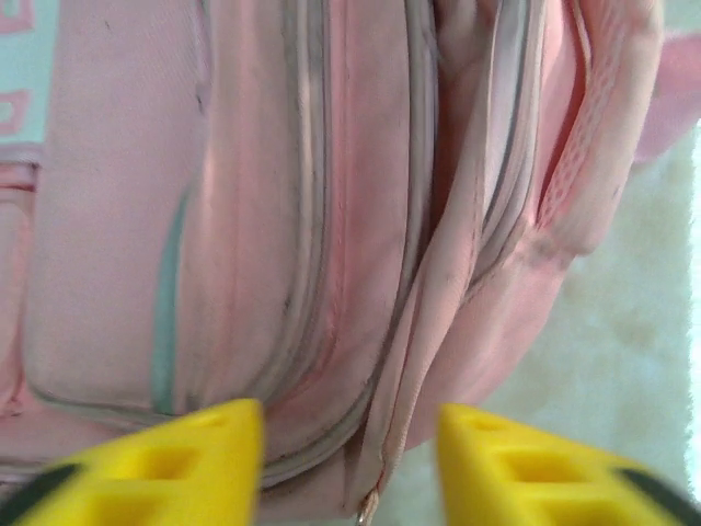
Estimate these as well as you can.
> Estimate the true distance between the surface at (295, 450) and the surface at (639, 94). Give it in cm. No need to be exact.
~14 cm
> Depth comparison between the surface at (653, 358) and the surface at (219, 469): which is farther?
The surface at (653, 358) is further.
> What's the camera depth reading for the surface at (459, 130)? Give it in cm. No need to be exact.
12 cm or so.
